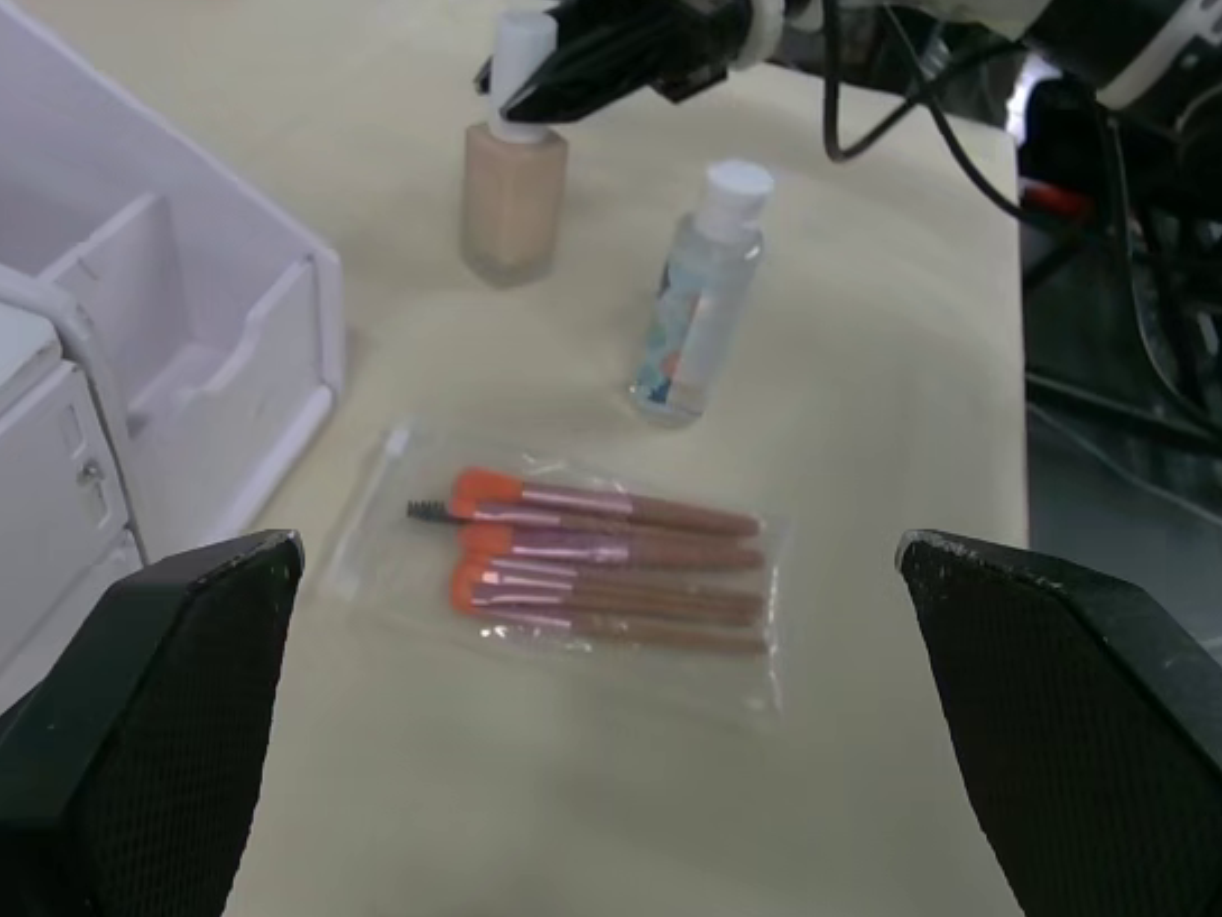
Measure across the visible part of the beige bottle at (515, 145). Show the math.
Real span ~ 12.2 cm
Edges: (509, 286), (522, 13)
Span in pixels = sqrt((522 - 509)**2 + (286 - 13)**2) = 273 px
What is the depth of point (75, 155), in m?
0.282
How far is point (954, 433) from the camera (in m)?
0.376
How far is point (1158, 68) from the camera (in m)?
0.317
